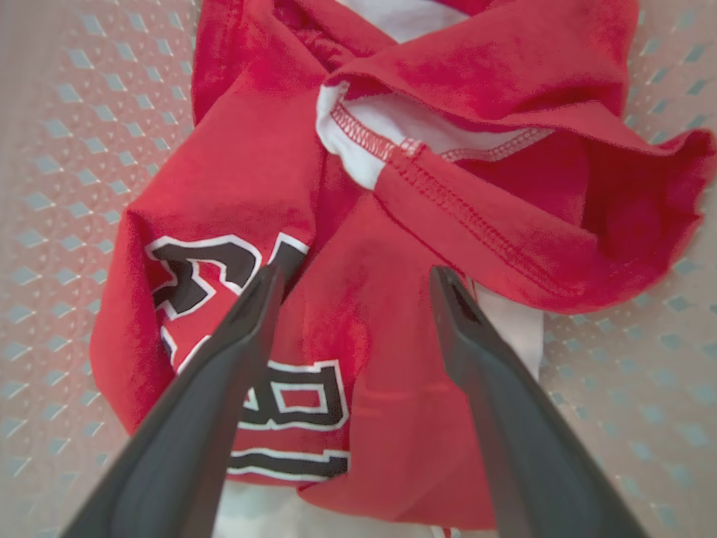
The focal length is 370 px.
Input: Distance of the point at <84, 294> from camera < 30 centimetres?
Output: Yes
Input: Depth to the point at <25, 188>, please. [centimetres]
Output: Close to 10.0 centimetres.
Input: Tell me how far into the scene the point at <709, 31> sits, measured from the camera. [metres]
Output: Depth: 0.129 metres.
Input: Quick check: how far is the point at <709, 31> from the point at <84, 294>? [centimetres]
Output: The distance is about 24.9 centimetres.
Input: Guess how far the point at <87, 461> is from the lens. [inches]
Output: Around 4.9 inches.
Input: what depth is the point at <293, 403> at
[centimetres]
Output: 12.3 centimetres from the camera.
